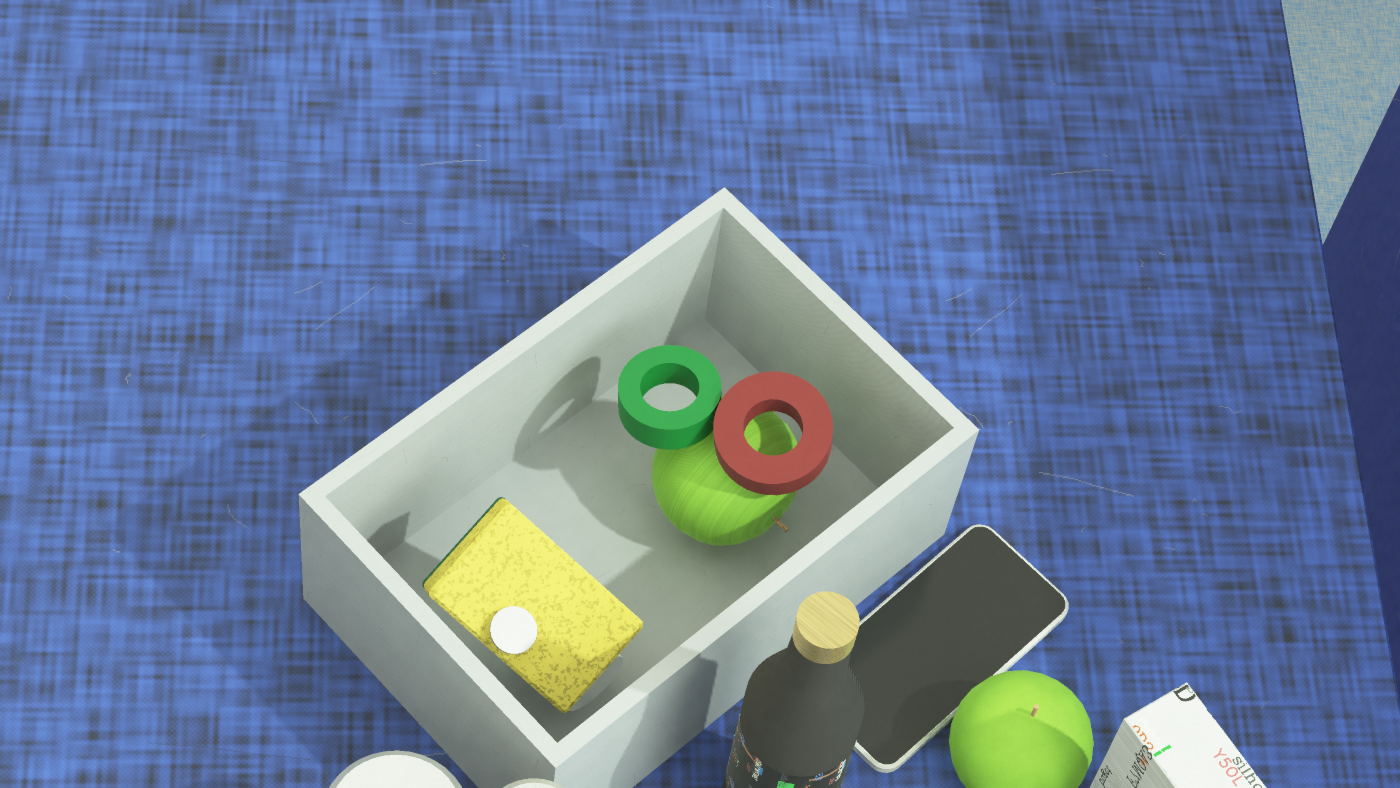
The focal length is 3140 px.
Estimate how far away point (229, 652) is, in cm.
169.5
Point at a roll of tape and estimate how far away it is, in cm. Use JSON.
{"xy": [768, 399], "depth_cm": 167.7}
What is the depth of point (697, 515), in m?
1.697
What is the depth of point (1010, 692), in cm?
164.9
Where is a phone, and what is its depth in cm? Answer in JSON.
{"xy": [946, 641], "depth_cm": 172.7}
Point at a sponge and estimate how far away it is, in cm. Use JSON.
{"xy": [543, 589], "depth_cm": 162.8}
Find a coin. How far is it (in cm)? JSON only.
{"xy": [513, 630], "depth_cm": 162.1}
